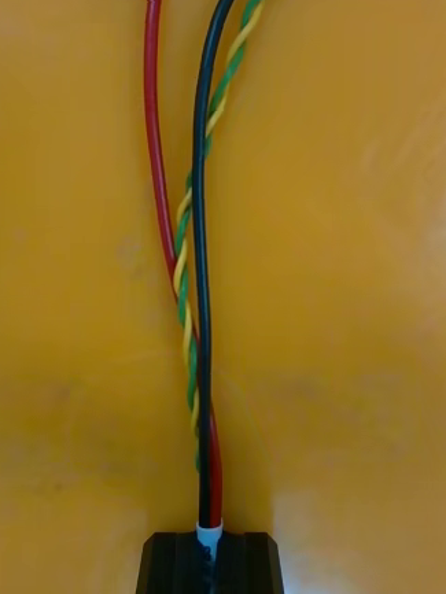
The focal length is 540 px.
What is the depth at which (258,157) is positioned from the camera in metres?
0.09

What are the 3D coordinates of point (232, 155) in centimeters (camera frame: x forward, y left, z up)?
(8.6, -0.2, 2.2)

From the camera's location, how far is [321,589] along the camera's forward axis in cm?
10.8

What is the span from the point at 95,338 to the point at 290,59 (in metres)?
0.06

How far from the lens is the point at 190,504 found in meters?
0.10

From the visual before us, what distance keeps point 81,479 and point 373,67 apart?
0.09 m

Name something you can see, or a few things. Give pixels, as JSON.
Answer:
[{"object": "cables", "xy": [199, 258]}]

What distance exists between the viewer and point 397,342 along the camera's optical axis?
9.5 cm

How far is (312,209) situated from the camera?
88 millimetres

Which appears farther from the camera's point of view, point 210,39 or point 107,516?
point 107,516

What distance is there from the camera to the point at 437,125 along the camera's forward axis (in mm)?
85

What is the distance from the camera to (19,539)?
10.3cm

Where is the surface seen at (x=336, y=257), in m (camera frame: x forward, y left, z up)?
(0.090, -0.019, 0.007)

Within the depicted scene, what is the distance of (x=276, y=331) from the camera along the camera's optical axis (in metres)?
0.09

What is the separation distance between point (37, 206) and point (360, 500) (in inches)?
3.10

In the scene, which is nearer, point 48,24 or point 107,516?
point 48,24

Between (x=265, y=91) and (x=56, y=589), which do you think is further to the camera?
(x=56, y=589)

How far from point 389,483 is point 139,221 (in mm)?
67
